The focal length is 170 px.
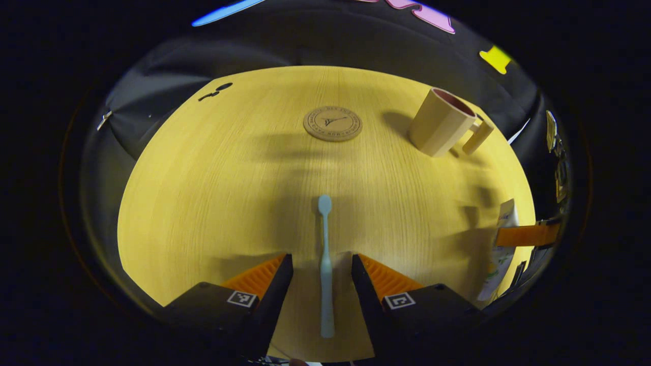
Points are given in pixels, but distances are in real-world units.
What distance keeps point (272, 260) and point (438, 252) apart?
0.598ft

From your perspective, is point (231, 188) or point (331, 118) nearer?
point (231, 188)

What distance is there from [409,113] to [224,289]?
38.5 centimetres

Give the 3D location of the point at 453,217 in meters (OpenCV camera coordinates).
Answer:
(0.173, 0.048, 0.164)

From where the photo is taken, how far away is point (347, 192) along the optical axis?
0.585 ft

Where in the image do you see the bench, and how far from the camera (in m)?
[213, 193], 0.169 m

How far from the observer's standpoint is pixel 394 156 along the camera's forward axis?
20.6 cm

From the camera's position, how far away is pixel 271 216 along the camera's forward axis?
0.530ft

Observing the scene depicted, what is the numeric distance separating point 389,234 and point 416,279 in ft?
0.233

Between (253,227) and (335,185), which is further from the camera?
(335,185)

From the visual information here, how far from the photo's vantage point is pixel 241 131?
22.1cm

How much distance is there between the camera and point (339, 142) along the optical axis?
214 mm

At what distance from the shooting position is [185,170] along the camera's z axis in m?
0.183

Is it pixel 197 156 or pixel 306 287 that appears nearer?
pixel 306 287

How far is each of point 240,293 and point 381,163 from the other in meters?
0.209

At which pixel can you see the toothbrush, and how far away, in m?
[325,264], 0.134 m

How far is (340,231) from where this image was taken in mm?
157

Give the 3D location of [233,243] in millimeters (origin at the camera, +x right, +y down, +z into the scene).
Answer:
(-97, 69, 143)

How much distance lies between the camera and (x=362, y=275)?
0.333 feet
